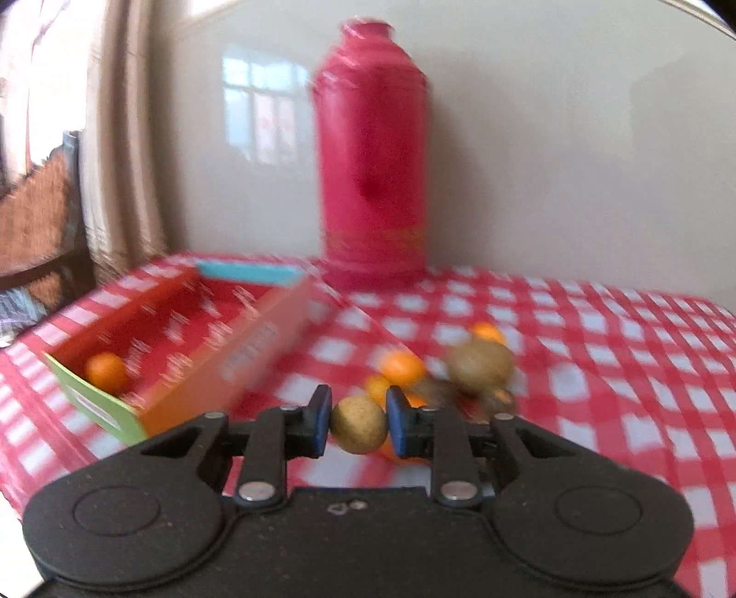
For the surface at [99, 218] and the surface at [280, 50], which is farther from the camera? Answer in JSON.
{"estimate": "surface at [99, 218]"}

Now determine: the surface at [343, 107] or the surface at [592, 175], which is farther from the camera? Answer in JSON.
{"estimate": "surface at [592, 175]"}

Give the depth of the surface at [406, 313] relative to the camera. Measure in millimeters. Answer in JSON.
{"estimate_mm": 399}

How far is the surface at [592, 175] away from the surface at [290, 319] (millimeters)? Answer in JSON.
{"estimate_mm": 486}

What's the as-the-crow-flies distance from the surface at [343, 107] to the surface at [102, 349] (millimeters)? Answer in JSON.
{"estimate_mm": 379}

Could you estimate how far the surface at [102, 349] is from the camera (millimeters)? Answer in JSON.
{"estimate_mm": 285}

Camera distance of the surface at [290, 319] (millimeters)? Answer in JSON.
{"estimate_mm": 340}

